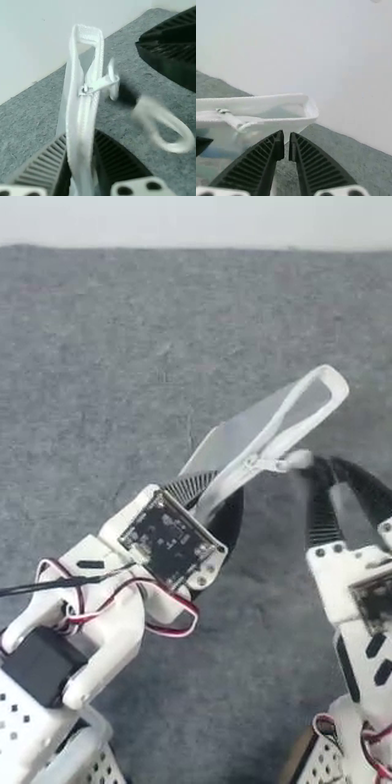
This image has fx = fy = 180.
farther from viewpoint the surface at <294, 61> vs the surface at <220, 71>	the surface at <220, 71>
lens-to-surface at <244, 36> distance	0.494m
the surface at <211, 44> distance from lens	0.529m
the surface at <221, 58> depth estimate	0.533m
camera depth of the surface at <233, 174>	0.088m
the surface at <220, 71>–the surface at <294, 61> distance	0.228m
